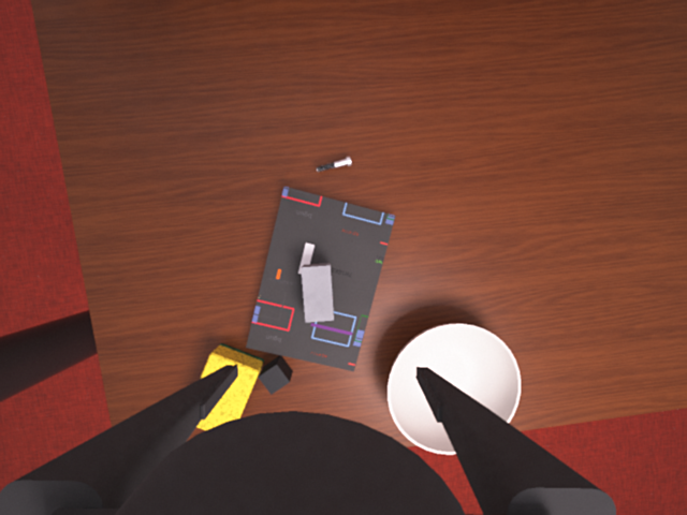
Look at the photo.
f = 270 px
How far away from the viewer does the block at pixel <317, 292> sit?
Approx. 336 millimetres.
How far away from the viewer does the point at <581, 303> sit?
Approx. 402 millimetres.
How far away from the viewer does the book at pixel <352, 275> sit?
Approx. 370 millimetres.
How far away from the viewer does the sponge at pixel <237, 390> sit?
Approx. 351 millimetres.
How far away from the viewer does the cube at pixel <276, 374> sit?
Approx. 357 millimetres.
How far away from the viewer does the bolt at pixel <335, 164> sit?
Approx. 359 millimetres.
